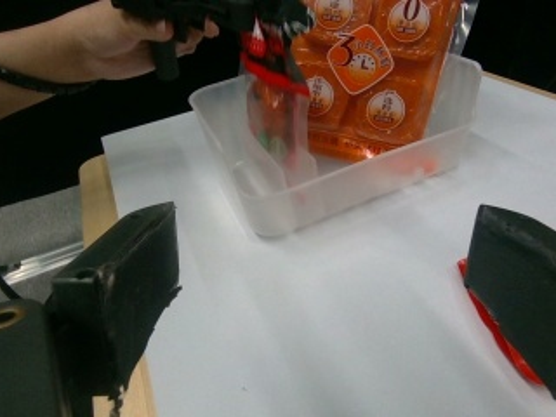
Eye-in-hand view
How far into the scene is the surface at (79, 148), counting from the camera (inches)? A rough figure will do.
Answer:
~56 in
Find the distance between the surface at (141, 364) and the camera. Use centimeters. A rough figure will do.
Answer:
~25 cm
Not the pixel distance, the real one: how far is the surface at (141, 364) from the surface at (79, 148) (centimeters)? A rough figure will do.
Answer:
~139 cm
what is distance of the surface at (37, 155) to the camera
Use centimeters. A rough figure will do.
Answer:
~141 cm
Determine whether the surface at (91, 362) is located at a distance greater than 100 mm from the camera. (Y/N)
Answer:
N
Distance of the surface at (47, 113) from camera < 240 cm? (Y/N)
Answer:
Y
